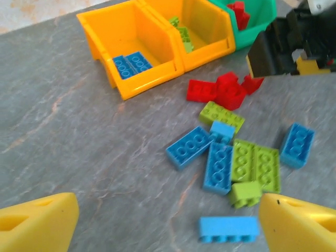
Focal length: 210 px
Query: Hey, is the blue brick at pixel (228, 229) within 0.1 meters of your fingertips right now? (Y/N)
Result: N
